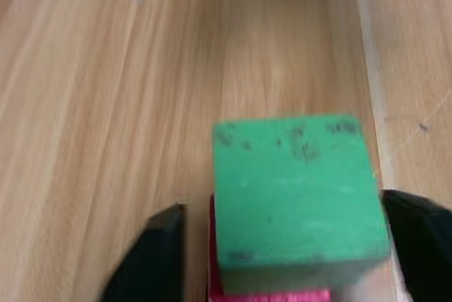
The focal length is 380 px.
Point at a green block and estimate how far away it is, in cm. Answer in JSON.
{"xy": [296, 194], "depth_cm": 10.6}
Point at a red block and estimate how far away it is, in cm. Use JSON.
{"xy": [268, 297], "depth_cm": 12.1}
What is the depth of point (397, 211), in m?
0.12
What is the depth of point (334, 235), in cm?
10.1
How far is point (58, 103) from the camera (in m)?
0.19
